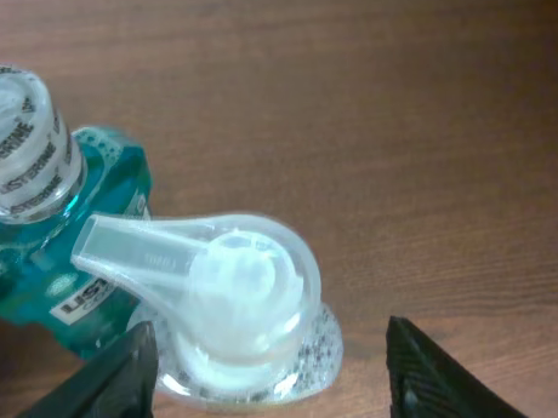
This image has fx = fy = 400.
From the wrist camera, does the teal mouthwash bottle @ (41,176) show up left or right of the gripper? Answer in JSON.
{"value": "left"}
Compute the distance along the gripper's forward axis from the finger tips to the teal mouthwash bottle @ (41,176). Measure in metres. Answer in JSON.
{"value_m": 0.024}
